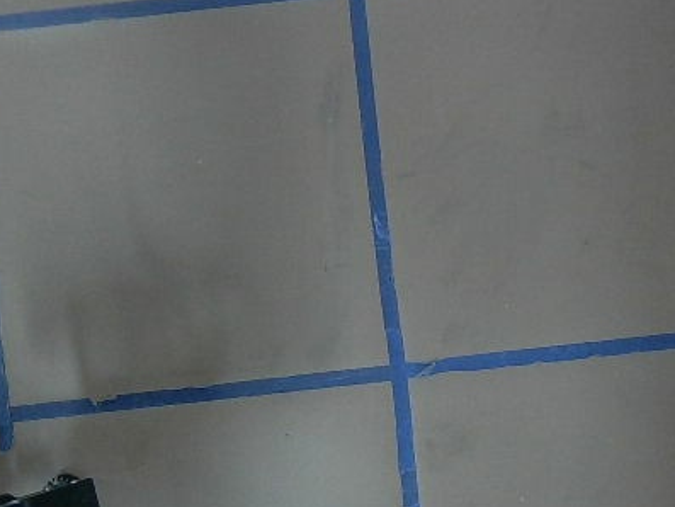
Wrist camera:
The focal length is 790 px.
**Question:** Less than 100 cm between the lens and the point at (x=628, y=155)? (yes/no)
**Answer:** yes

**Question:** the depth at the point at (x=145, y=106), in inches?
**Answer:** Roughly 19.9 in.

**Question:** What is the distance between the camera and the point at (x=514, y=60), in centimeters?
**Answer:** Approximately 48.8 cm.

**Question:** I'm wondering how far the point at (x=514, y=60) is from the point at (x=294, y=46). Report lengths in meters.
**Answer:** 0.135 m or so.

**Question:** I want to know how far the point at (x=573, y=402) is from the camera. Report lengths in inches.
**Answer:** Looks like 18.7 in.

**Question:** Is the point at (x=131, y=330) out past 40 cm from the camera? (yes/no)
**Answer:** yes

